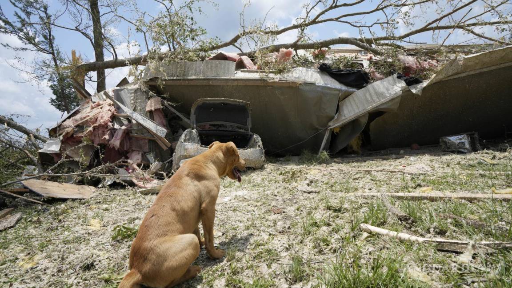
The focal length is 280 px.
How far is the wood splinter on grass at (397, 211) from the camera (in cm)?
290.8
